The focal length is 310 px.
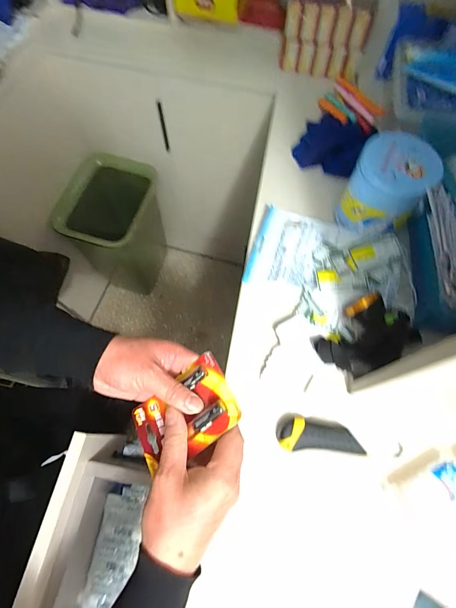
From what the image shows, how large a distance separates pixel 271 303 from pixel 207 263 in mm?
1006

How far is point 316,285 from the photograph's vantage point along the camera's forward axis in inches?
18.21

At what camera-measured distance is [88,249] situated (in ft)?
3.45

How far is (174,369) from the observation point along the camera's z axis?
330 mm

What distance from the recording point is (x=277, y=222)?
0.52m

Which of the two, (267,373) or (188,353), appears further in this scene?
(267,373)

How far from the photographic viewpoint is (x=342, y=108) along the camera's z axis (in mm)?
595

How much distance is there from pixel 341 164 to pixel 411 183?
0.19 meters

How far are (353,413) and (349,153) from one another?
0.44 m

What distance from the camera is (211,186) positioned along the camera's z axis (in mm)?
1061

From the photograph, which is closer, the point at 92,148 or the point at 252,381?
the point at 252,381

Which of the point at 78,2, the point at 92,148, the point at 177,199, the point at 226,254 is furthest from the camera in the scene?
the point at 226,254

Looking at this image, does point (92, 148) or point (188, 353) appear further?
point (92, 148)

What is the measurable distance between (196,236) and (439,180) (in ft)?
3.32

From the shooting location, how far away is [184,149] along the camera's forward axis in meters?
0.93

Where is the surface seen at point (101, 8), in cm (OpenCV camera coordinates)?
(-31.8, -74.0, 77.2)

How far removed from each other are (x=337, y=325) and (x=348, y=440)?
0.15 m

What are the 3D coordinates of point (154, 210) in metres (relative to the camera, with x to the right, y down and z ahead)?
(-0.289, -0.366, 1.205)

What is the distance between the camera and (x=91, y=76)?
29.32 inches

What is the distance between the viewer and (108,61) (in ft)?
2.37

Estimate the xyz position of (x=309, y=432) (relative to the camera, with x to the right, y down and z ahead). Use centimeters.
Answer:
(9.9, 15.7, 37.6)

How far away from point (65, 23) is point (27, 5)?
9.4 centimetres

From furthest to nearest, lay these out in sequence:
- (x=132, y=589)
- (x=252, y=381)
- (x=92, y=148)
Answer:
(x=92, y=148), (x=252, y=381), (x=132, y=589)
